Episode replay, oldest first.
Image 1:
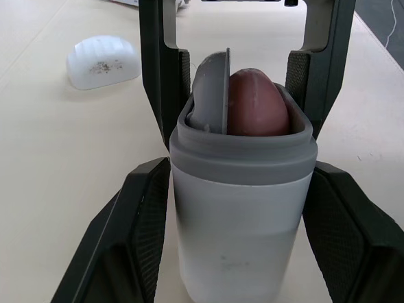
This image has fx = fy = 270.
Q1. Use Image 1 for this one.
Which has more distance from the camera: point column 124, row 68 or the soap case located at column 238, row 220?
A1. I'd go with point column 124, row 68.

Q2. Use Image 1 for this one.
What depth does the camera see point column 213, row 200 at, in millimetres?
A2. Point column 213, row 200 sits about 73 mm away.

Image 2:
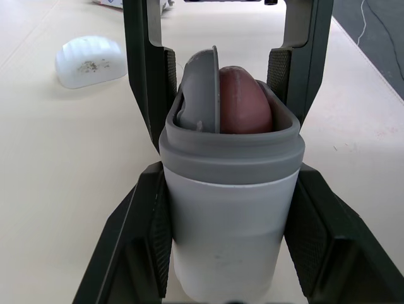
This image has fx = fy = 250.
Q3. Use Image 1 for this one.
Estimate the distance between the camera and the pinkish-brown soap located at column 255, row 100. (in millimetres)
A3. Close to 78 mm.

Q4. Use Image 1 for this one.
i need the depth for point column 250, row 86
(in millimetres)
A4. Close to 79 mm.

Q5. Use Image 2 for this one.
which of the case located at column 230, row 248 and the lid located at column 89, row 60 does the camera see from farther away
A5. The lid is further.

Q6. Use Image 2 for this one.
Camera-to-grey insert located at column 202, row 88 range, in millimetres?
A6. It's 72 mm away.

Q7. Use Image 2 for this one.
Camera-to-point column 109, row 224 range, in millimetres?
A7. Close to 64 mm.

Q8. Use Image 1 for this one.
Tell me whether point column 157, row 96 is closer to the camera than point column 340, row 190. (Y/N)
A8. N.

